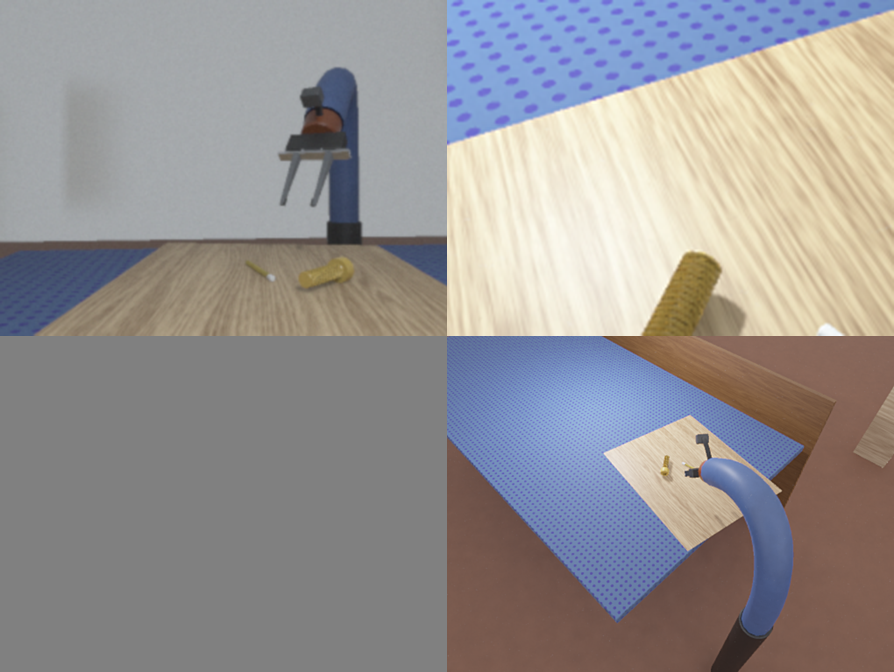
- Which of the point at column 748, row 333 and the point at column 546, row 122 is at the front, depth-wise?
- The point at column 748, row 333 is in front.
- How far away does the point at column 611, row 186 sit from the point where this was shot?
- Roughly 0.390 meters.
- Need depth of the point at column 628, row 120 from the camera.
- I'd say 0.430 meters.
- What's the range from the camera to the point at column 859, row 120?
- It's roughly 0.393 meters from the lens.
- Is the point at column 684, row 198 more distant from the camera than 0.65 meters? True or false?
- False.
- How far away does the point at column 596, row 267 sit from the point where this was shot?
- It's roughly 0.348 meters from the lens.
